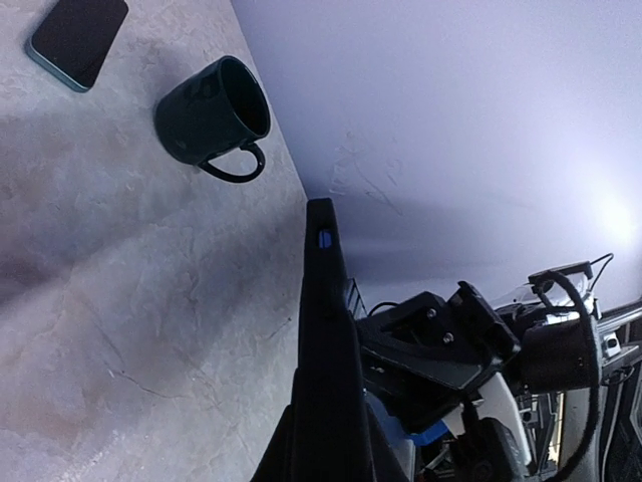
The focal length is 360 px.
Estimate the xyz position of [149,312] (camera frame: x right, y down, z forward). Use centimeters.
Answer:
(-13.2, 5.4, 24.6)

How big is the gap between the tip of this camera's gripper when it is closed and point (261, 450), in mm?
276

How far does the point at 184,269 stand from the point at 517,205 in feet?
2.057

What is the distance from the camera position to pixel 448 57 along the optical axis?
1.875ft

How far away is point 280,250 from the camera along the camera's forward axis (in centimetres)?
49.0

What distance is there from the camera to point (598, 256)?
0.626 metres

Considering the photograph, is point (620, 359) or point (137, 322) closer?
point (137, 322)

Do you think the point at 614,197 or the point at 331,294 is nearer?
the point at 331,294

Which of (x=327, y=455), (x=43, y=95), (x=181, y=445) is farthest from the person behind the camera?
(x=181, y=445)

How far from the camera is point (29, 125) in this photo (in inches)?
6.76

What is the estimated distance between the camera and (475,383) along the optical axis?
0.640ft

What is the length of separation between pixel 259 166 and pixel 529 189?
1.823 feet

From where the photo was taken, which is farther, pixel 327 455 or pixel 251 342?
pixel 251 342

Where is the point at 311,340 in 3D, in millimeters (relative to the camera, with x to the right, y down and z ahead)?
(-3, 26, 90)

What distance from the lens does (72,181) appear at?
204 mm

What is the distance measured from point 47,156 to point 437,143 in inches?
24.51

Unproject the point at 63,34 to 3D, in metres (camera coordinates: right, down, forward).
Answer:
(-0.204, -0.164, 0.193)

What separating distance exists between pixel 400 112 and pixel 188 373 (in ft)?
1.877

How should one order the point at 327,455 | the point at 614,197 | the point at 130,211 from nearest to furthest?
the point at 327,455
the point at 130,211
the point at 614,197

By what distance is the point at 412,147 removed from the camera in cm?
65.2

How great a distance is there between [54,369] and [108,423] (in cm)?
5.1

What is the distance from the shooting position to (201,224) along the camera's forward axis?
33.8 cm

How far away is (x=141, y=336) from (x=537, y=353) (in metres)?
0.291

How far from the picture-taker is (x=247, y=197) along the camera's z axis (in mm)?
442

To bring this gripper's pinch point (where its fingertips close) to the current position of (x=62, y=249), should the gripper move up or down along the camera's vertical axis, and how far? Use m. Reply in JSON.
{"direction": "up", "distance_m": 0.046}

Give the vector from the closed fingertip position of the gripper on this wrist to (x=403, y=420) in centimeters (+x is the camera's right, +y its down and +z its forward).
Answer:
(5.3, 6.8, 11.8)

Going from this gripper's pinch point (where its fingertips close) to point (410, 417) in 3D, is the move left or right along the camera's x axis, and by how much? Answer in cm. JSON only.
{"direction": "right", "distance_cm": 5.7}
